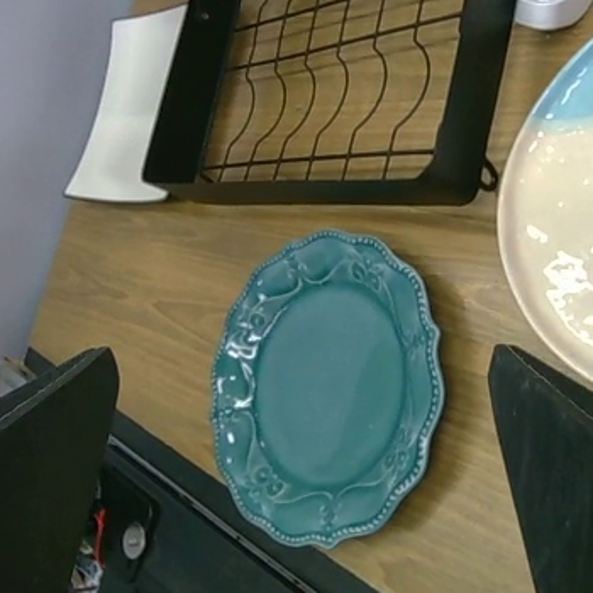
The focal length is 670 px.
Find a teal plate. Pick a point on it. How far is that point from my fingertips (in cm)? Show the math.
Where the fingertips would meet: pixel (299, 361), depth ≈ 14.9 cm
Teal plate: pixel (327, 378), depth ≈ 44.6 cm
Ahead = object depth − fingertip depth = 44.6 − 14.9 = 29.7 cm
Right of the fingertips ≈ 0.7 cm
Down from the fingertips ≈ 5.1 cm
Distance = √(ahead² + right² + down²) = √(29.7² + 0.7² + 5.1²) = 30.1 cm
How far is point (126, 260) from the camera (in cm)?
67.2
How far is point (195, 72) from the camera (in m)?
0.561
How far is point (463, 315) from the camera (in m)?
0.394
